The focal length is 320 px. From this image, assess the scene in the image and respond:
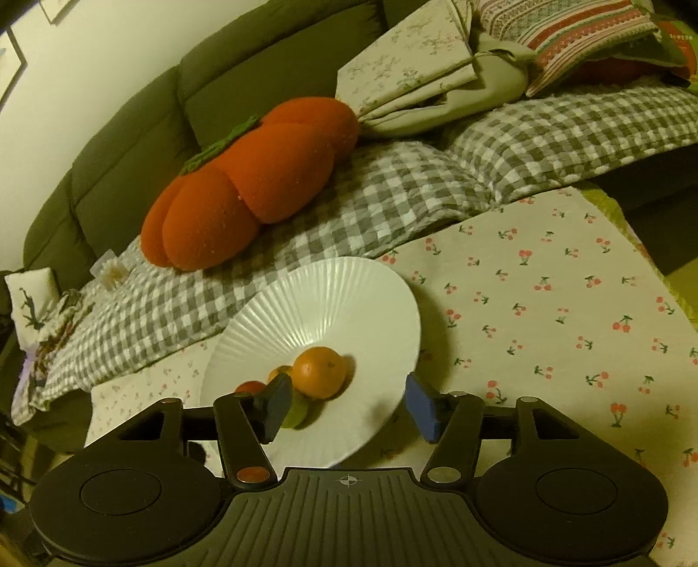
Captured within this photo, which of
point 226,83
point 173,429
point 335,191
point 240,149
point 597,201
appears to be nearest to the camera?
point 173,429

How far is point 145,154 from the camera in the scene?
2.448 feet

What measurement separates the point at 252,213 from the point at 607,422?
0.378 meters

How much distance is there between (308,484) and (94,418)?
0.609m

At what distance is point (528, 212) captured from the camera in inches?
10.81

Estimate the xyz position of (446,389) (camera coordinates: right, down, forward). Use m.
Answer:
(0.070, 0.064, 0.224)

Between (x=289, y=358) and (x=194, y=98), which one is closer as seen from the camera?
(x=289, y=358)

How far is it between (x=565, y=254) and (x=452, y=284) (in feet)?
0.359

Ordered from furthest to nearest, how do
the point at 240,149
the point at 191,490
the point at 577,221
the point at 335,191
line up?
the point at 335,191
the point at 240,149
the point at 577,221
the point at 191,490

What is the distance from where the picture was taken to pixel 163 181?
2.542ft

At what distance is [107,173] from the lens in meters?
0.778

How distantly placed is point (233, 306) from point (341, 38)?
0.668 meters

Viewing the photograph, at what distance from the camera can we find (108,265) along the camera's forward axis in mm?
568

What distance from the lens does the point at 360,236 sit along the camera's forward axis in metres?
0.344

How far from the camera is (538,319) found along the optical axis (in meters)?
0.221

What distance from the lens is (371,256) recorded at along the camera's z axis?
0.329 m

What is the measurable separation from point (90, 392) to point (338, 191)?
619 millimetres

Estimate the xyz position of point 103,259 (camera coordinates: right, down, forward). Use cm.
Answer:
(-54.5, -9.3, 56.2)

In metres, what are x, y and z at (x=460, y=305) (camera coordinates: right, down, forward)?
(0.093, 0.003, 0.268)

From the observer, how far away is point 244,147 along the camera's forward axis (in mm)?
343

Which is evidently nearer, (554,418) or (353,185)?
(554,418)

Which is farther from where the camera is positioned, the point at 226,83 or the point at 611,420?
the point at 226,83

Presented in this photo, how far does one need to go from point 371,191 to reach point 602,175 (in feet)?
0.970
